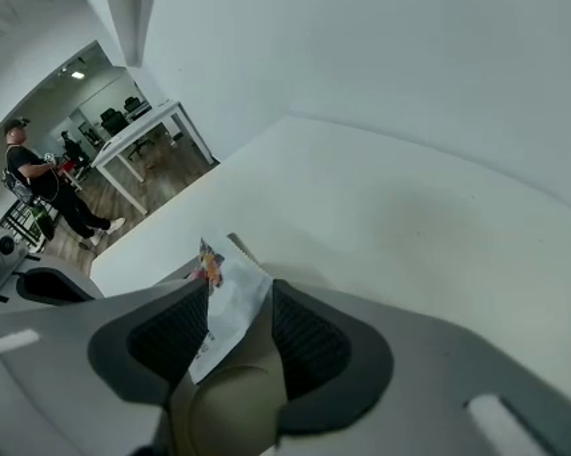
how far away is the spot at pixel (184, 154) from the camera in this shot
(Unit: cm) ~241.1 cm.
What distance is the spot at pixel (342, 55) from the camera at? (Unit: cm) ~24.7 cm.
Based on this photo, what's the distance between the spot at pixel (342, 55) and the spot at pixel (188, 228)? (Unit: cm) ~39.0 cm.
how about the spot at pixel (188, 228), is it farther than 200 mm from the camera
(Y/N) Y.
